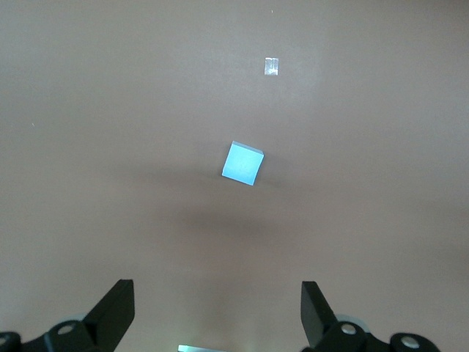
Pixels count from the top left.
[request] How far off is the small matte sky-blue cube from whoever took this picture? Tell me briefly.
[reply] From the viewpoint of this photo, the small matte sky-blue cube is 523mm away.
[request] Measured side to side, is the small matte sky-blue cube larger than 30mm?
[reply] yes
